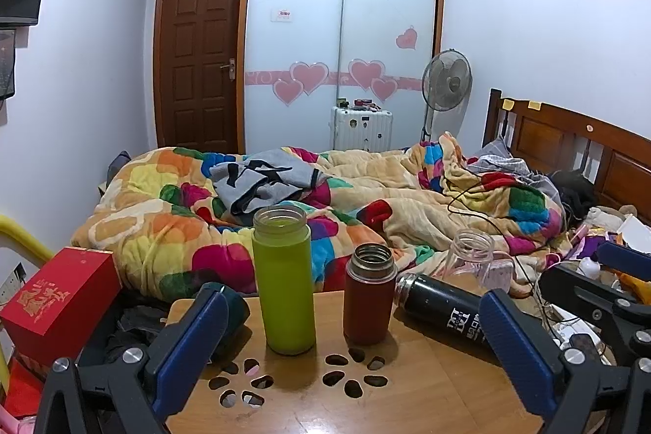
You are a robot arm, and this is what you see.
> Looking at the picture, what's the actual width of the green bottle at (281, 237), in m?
0.060m
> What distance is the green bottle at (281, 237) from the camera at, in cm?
28.7cm
